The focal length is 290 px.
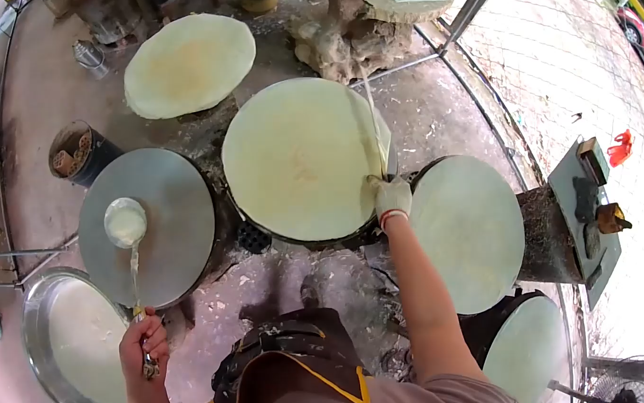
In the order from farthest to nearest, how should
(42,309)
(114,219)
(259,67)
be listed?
(259,67), (42,309), (114,219)

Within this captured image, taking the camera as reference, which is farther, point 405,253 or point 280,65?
point 280,65

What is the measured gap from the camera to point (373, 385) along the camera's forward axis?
28.3 cm

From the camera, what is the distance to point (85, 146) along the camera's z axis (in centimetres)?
105.0

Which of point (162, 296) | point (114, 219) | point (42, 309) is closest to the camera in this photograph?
point (114, 219)

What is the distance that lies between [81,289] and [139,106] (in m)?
0.605

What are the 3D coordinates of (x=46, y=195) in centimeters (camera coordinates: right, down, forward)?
(-188.6, -8.4, 135.1)

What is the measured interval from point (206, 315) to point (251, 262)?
36.5cm

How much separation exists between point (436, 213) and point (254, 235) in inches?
20.60

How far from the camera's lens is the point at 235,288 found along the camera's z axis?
1.353 m

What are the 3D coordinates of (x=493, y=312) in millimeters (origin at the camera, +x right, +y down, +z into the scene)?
(518, 306, 705)

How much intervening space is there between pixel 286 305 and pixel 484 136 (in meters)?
1.667

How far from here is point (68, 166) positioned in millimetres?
973

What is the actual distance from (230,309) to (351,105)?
1139 millimetres

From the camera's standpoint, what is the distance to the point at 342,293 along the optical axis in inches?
56.07

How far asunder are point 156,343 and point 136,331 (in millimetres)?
33

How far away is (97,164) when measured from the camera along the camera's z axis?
1029mm

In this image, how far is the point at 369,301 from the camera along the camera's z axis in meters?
1.424

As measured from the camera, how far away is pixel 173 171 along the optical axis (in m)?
0.613

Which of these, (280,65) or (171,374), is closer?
(171,374)

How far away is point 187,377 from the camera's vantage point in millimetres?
1248

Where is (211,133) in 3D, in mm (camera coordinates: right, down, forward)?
(-387, -248, 971)
